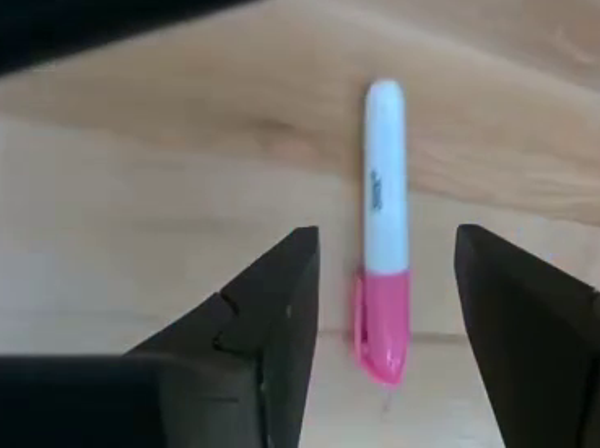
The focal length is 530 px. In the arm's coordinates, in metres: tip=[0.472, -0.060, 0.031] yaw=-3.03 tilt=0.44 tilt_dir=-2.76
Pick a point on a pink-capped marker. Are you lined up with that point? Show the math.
Pink-capped marker: pixel (379, 236)
Going straight down, the gripper lands at: (325, 202)
Gap right in the image ≈ 0.013 m
Gap up in the image ≈ -0.010 m
Image right, in the arm's axes = (cos(yaw), sin(yaw)) = (cos(-3.03), sin(-3.03)) = (-0.994, -0.111)
Image up, in the arm's axes = (-sin(yaw), cos(yaw)) = (0.111, -0.994)
Move = gap right * image right + gap up * image up = 0.013 * (-0.994, -0.111) + (-0.010) * (0.111, -0.994) = (-0.014, 0.008) m
Goal = tip + move = (0.472, -0.060) + (-0.014, 0.008) = (0.458, -0.052) m
Distance to move = sqrt((-0.014)^2 + 0.008^2) = 0.016 m
Lined up (within 0.02 m)? 0.016 < 0.02, so yes
